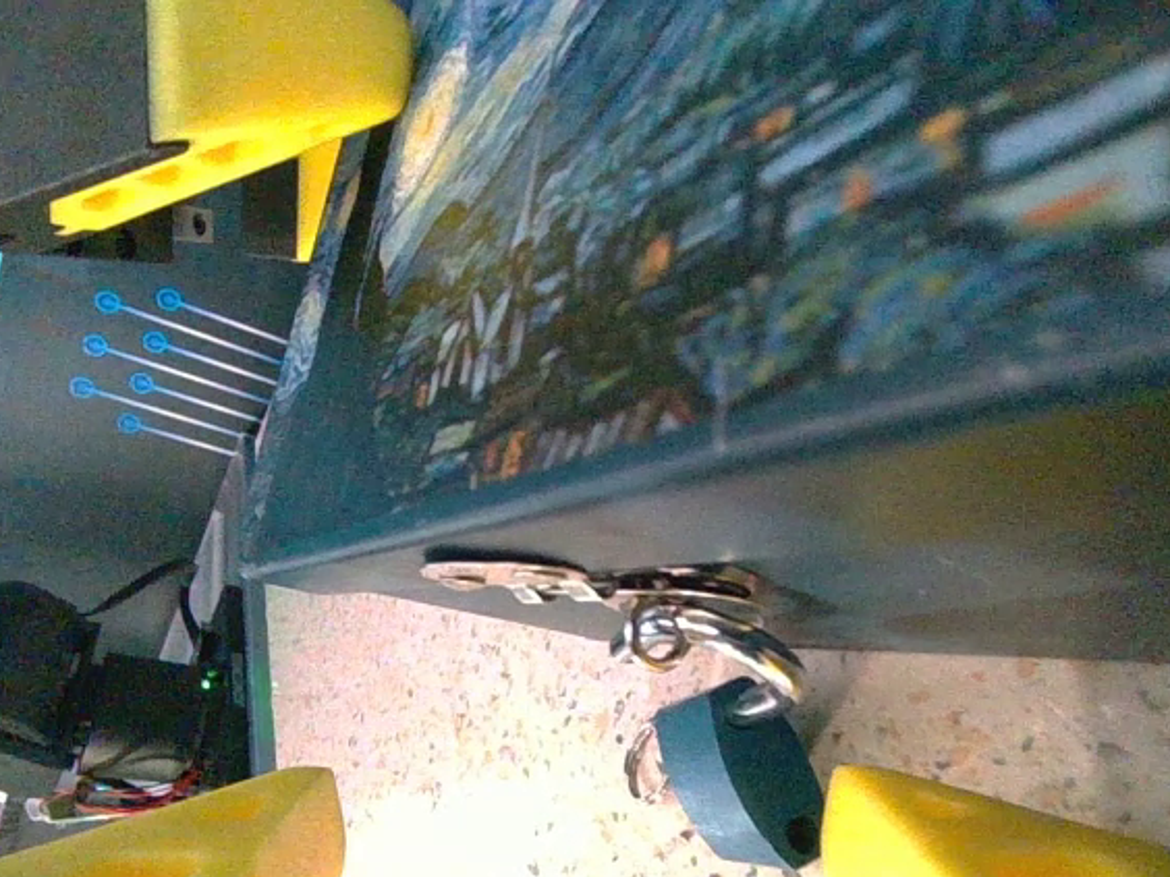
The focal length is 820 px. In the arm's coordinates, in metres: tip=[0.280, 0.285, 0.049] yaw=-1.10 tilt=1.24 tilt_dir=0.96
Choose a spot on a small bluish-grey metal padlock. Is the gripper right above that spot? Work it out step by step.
Small bluish-grey metal padlock: at (737, 782)
Where the gripper would land: (738, 827)
Gap right in the picture ≈ 0.001 m
Gap up in the picture ≈ 0.005 m
Picture right, in the arm's axes = (cos(yaw), sin(yaw)) = (cos(-1.10), sin(-1.10)) = (0.454, -0.891)
Picture up, in the arm's axes = (-sin(yaw), cos(yaw)) = (0.891, 0.454)
Move = gap right × picture right + gap up × picture up = 0.001 × (0.454, -0.891) + 0.005 × (0.891, 0.454) = (0.005, 0.001) m
Target = tip + move = (0.280, 0.285) + (0.005, 0.001) = (0.285, 0.286) m
Length of the move = √(0.005² + 0.001²) = 0.005 m
Lined up (within 0.02 m)? 0.005 < 0.02, so yes
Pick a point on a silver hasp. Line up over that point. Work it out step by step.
Silver hasp: at (567, 581)
Where the gripper would land: (738, 827)
Gap right in the picture ≈ 0.022 m, ignoring height (the point only appears left of the landing spot because of the viewpoint)
Gap up in the picture ≈ 0.015 m
Picture right, in the arm's axes = (cos(yaw), sin(yaw)) = (cos(-1.10), sin(-1.10)) = (0.454, -0.891)
Picture up, in the arm's axes = (-sin(yaw), cos(yaw)) = (0.891, 0.454)
Move = gap right × picture right + gap up × picture up = 0.022 × (0.454, -0.891) + 0.015 × (0.891, 0.454) = (0.023, -0.013) m
Target = tip + move = (0.280, 0.285) + (0.023, -0.013) = (0.303, 0.272) m
Length of the move = √(0.023² + (-0.013)²) = 0.026 m
Lined up before moving (within 0.02 m)? 0.026 ≥ 0.02, so no
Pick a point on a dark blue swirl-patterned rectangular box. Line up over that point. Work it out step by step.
Dark blue swirl-patterned rectangular box: at (776, 229)
Where the gripper would land: (738, 827)
Gap right in the picture ≈ 0.062 m
Gap up in the picture ≈ 0.016 m
Picture right, in the arm's axes = (cos(yaw), sin(yaw)) = (cos(-1.10), sin(-1.10)) = (0.454, -0.891)
Picture up, in the arm's axes = (-sin(yaw), cos(yaw)) = (0.891, 0.454)
Move = gap right × picture right + gap up × picture up = 0.062 × (0.454, -0.891) + 0.016 × (0.891, 0.454) = (0.042, -0.048) m
Target = tip + move = (0.280, 0.285) + (0.042, -0.048) = (0.322, 0.237) m
Length of the move = √(0.042² + (-0.048)²) = 0.064 m
Lined up before moving (within 0.02 m)? 0.064 ≥ 0.02, so no
